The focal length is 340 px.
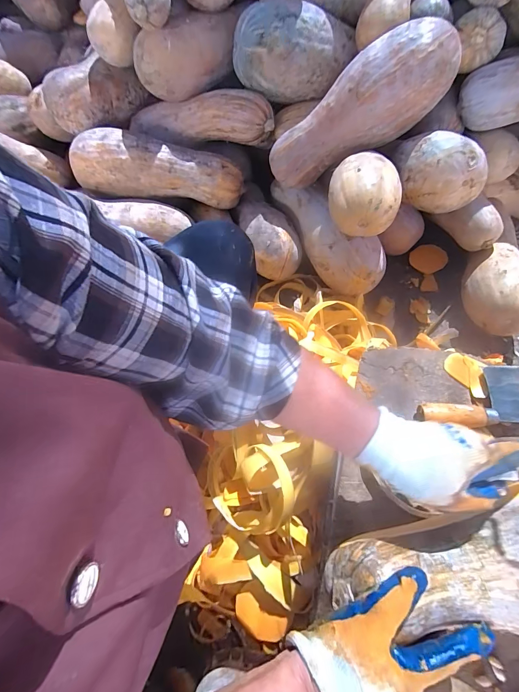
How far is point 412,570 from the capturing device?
11.85 inches

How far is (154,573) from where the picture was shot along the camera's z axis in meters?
0.216

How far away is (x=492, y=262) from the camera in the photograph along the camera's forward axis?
29.05 inches

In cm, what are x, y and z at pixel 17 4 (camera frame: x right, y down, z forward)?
(-77.8, -111.7, 110.7)

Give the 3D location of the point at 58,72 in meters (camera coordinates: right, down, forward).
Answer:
(-0.448, -0.622, 0.771)

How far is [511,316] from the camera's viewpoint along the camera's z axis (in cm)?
68.2

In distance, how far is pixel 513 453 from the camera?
0.290 m

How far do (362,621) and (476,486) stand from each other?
14.9 cm

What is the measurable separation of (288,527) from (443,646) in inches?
12.03

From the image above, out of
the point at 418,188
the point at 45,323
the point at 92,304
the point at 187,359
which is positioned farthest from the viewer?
the point at 418,188

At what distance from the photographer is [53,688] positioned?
0.524 feet

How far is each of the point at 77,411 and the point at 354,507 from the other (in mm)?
368

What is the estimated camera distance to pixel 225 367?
269 millimetres

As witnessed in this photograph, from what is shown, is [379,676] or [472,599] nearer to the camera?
[379,676]

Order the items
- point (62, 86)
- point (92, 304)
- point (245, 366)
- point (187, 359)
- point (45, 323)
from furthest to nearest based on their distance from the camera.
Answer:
point (62, 86) > point (245, 366) > point (187, 359) > point (92, 304) > point (45, 323)

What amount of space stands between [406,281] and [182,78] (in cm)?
73.9

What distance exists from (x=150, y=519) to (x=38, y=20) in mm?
1502

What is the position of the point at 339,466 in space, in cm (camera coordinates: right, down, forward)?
(10.7, 15.4, 43.8)

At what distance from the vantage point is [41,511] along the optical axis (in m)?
0.137

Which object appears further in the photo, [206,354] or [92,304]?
[206,354]

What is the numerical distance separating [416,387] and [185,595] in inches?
20.45

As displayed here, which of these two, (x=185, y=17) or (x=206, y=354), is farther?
(x=185, y=17)

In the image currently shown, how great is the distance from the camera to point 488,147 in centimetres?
78.0
